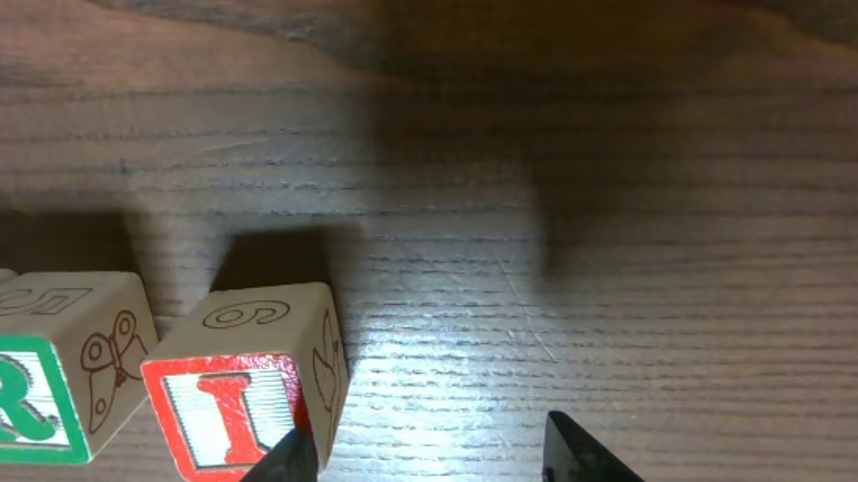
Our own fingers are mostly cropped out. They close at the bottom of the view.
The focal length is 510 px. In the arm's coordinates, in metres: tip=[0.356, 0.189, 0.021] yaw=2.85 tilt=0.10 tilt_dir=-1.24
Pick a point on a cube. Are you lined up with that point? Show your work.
Cube: at (33, 352)
Where the gripper would land: (421, 379)
Gap right in the image ~ -0.069 m
Gap up in the image ~ 0.021 m
Image right, in the arm's axes = (cos(yaw), sin(yaw)) = (cos(2.85), sin(2.85)) = (-0.958, 0.287)
Image up, in the arm's axes = (-sin(yaw), cos(yaw)) = (-0.287, -0.958)
Move = gap right * image right + gap up * image up = -0.069 * (-0.958, 0.287) + 0.021 * (-0.287, -0.958) = (0.060, -0.040) m
Goal = tip + move = (0.356, 0.189) + (0.060, -0.040) = (0.416, 0.149) m
Length of the move = sqrt(0.060**2 + (-0.040)**2) = 0.072 m
Lined up (within 0.02 m)? 0.072 >= 0.02, so no
